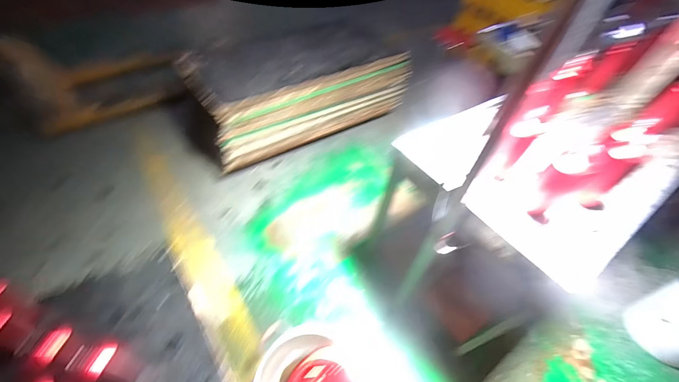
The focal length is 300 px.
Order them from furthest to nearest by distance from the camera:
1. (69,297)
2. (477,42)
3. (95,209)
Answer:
(477,42) → (95,209) → (69,297)

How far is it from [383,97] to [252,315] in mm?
1434

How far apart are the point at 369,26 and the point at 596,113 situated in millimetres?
1208

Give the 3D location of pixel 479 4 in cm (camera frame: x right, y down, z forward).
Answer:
(99.3, -132.1, 209.5)

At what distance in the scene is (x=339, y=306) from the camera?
1.272 metres

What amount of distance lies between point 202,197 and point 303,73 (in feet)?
2.718

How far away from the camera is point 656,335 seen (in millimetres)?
1229

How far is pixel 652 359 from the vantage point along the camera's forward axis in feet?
3.982

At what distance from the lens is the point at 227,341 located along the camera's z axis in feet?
3.666

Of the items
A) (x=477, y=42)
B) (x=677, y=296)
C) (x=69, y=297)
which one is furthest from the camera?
(x=477, y=42)

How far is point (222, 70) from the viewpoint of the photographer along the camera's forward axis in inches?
56.20

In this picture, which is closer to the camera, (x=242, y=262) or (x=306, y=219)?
(x=242, y=262)

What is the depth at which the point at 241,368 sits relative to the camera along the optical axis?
102.6 cm

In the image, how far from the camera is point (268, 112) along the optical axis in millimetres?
1486

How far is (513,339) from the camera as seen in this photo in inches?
48.98

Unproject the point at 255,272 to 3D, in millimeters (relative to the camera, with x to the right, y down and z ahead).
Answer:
(-374, 365, 1322)

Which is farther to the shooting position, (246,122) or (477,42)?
(477,42)

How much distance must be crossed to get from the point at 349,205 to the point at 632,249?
1510mm

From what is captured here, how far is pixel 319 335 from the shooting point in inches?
41.16

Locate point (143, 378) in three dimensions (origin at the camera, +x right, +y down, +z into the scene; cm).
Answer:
(-50.1, 48.1, 75.8)

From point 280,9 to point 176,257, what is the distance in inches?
53.50

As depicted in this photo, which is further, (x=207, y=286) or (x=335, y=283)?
(x=335, y=283)

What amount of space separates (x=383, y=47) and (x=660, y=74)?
123.1cm
